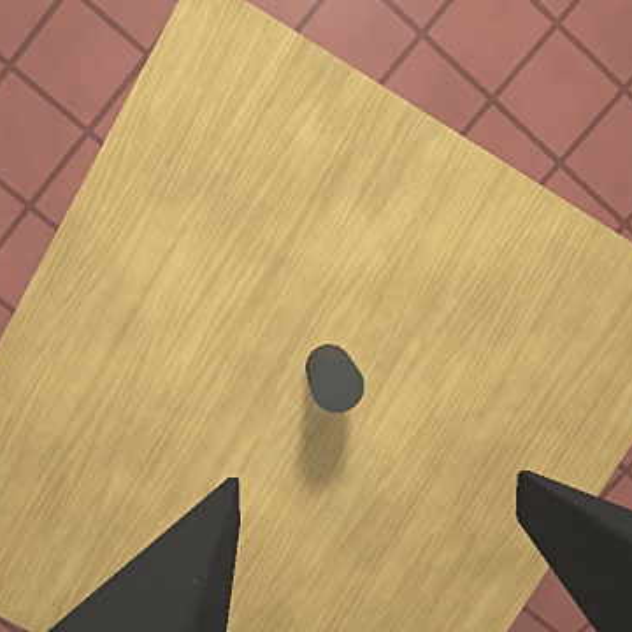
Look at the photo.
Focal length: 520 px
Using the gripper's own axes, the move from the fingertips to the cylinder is 0.1 cm left, 0.7 cm up and 11.8 cm forward.
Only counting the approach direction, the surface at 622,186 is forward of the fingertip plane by 16.9 cm.
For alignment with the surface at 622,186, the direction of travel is right.
